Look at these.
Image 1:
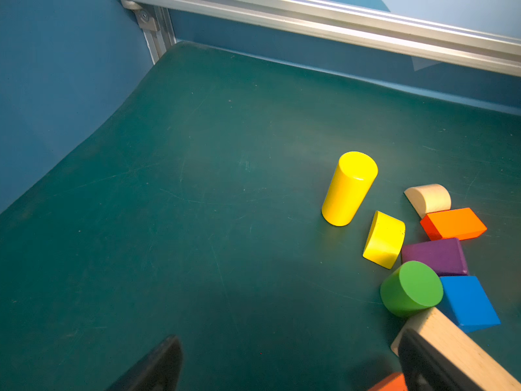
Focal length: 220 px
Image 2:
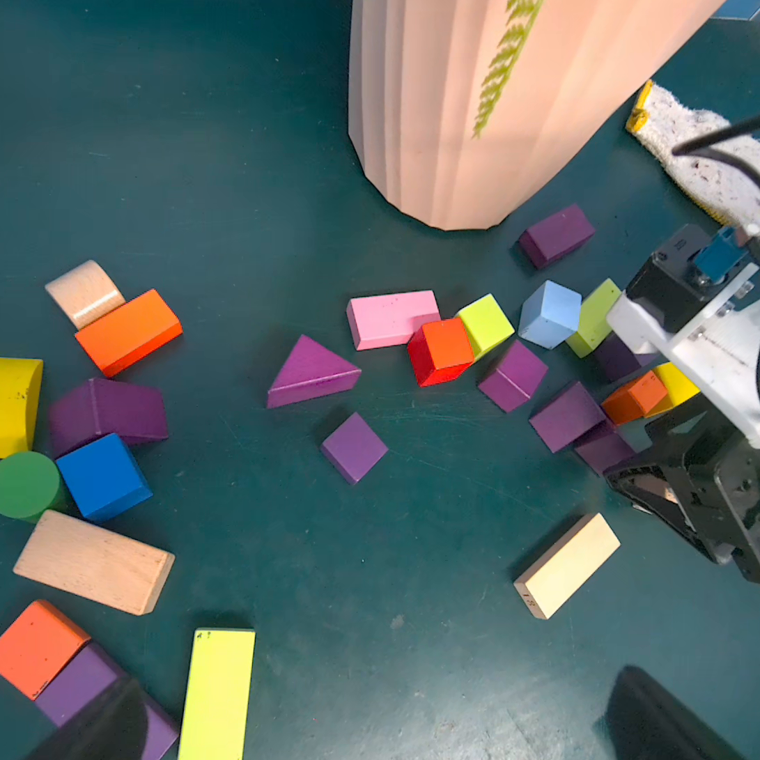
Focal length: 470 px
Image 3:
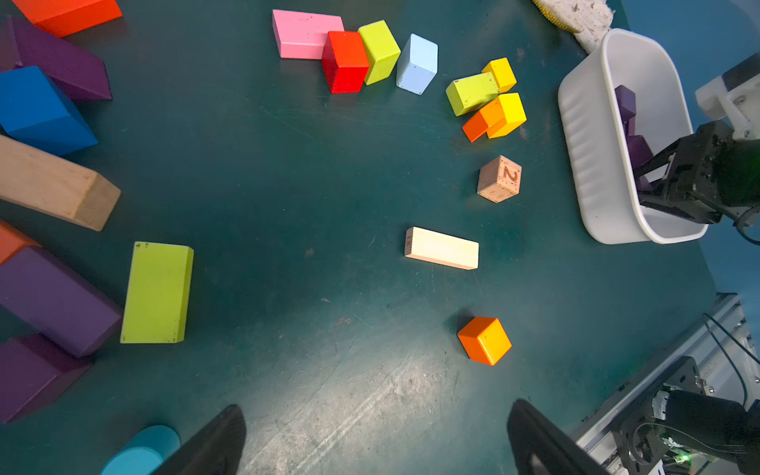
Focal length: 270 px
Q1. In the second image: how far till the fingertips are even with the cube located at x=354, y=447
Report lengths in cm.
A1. 17.8

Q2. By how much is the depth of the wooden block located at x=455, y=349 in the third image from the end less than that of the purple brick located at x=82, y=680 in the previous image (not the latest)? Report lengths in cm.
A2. 9.0

